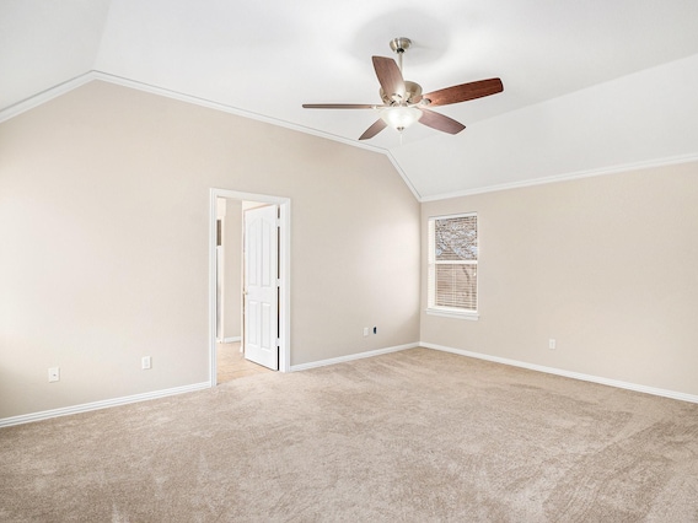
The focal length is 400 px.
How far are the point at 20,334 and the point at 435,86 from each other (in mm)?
4066

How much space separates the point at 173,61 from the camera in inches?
129

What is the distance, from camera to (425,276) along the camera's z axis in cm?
617

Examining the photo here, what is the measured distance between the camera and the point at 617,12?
253 centimetres

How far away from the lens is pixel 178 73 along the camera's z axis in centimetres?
347

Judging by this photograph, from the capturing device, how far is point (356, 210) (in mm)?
5410

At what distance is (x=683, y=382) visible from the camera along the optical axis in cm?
385

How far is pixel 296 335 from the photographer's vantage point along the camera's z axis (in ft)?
15.8

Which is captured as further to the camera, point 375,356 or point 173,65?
point 375,356

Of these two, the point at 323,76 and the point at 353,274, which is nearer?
the point at 323,76

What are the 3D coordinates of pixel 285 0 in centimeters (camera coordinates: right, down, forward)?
(-39, -160, 247)

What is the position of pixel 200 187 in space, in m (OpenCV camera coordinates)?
(-1.49, -0.75, 4.07)

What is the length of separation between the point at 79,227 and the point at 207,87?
1.68m

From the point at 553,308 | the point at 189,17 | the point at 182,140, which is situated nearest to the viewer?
the point at 189,17

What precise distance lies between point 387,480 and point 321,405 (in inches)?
52.9

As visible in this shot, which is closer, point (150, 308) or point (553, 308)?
point (150, 308)

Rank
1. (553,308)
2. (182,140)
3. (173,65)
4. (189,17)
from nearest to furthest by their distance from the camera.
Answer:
(189,17) < (173,65) < (182,140) < (553,308)

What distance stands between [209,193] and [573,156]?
154 inches

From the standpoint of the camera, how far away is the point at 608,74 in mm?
3368

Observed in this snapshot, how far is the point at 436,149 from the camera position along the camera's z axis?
5270mm

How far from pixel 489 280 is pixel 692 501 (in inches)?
133

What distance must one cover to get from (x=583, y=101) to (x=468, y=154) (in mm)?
1480

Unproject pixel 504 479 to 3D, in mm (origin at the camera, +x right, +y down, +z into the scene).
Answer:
(930, 1306, 2416)
